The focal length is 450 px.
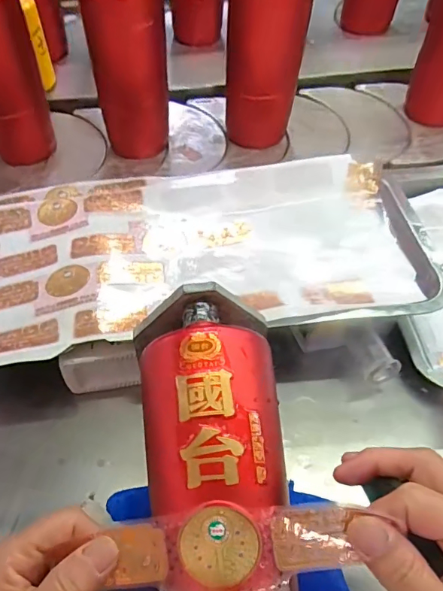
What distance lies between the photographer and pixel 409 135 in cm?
62.7

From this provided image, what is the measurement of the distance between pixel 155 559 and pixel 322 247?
1.121 feet

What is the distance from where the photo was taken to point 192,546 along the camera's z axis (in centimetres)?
20.3

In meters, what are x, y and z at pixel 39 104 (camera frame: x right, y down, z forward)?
(-0.216, -0.211, 0.573)

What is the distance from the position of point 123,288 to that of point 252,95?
0.954 feet

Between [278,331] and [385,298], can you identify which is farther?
[278,331]

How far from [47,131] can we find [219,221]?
274 millimetres

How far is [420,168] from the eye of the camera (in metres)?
0.58

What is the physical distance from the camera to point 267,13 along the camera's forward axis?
1.711ft

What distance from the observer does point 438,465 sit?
0.22m

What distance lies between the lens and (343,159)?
52.6 centimetres

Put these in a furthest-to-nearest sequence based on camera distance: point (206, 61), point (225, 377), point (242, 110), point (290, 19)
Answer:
point (206, 61), point (242, 110), point (290, 19), point (225, 377)

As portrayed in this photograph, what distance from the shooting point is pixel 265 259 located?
45.3 cm

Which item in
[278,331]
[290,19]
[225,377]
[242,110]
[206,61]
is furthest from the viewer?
[206,61]

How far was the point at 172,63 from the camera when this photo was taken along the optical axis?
756 mm

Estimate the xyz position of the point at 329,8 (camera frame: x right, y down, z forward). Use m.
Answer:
(0.160, -0.423, 0.841)

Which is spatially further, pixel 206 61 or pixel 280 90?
pixel 206 61

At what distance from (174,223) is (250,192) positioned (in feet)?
0.29

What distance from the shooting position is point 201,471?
22.0 cm

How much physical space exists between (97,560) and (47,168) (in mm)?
519

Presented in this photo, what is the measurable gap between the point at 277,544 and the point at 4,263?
36.7cm

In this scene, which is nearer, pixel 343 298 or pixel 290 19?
pixel 343 298

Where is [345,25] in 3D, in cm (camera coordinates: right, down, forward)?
(17.9, -38.3, 80.9)
